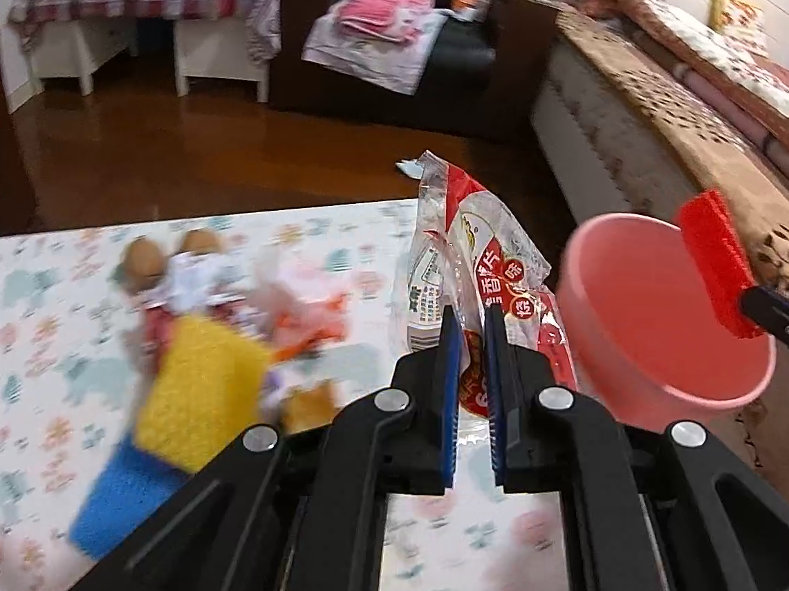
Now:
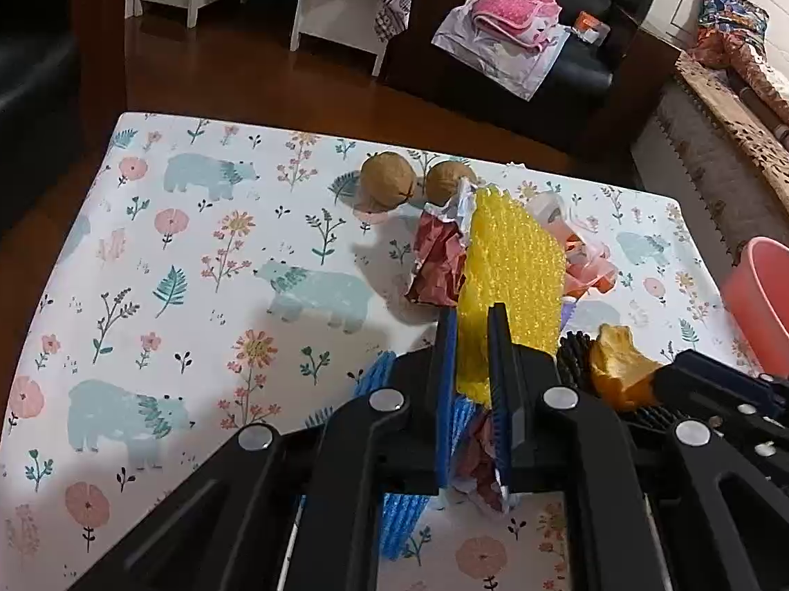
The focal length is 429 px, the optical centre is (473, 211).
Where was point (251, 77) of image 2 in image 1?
[145, 133]
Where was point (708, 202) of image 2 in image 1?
[606, 161]
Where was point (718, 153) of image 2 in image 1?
[608, 109]
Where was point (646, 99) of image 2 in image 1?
[534, 66]
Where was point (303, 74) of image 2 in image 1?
[196, 117]
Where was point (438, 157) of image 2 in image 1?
[198, 222]
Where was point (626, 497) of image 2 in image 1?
on the gripper
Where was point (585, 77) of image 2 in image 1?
[465, 57]
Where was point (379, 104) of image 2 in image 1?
[269, 131]
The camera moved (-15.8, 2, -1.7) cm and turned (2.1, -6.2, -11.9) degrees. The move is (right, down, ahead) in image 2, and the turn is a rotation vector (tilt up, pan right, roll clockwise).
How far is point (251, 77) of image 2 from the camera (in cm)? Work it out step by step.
Match in image 1: (145, 133)
Lens distortion: too large to triangulate
Depth by eye ≈ 125.4 cm
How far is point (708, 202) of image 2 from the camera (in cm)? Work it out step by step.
Match in image 1: (606, 161)
Lens distortion: too large to triangulate
Depth by eye ≈ 97.2 cm
